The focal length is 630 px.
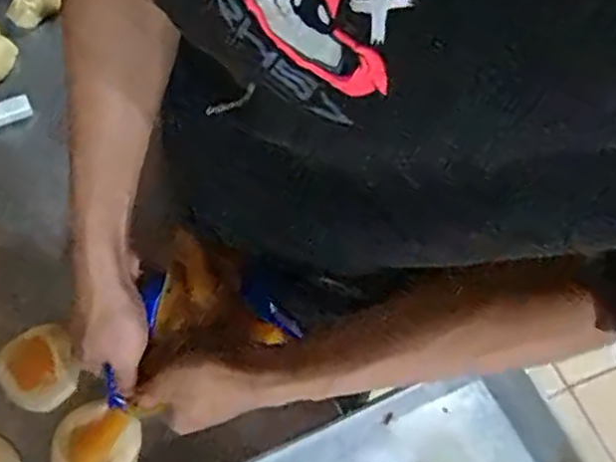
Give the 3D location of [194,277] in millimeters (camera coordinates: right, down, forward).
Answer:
(-89, 36, 485)

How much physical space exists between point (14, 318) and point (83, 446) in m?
0.144

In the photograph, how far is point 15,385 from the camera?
0.509 meters

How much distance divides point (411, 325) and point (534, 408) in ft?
0.761

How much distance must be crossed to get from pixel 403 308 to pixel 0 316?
1.201 feet

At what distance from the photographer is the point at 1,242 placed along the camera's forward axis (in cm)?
56.4

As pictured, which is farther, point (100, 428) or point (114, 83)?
point (100, 428)

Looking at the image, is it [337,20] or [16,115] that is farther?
[16,115]

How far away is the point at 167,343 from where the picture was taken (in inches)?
18.44

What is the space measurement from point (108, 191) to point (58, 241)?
19.8 cm

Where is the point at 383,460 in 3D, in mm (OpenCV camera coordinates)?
(61, 195, 546)

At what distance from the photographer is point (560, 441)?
1.887ft

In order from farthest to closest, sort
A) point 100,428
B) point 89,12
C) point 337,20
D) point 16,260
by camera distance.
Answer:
point 16,260 > point 100,428 > point 89,12 > point 337,20

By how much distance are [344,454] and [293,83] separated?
1.191ft

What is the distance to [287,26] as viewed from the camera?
10.37 inches

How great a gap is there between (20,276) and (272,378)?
0.287 metres

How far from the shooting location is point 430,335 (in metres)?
0.407

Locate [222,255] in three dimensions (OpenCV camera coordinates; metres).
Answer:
(-0.067, 0.019, 0.485)

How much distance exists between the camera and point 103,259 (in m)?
0.422

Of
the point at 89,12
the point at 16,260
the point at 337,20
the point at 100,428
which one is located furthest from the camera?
the point at 16,260

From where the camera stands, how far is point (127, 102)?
1.344ft

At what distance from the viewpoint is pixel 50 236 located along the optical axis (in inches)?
22.78

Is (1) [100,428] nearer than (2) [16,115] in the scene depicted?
Yes
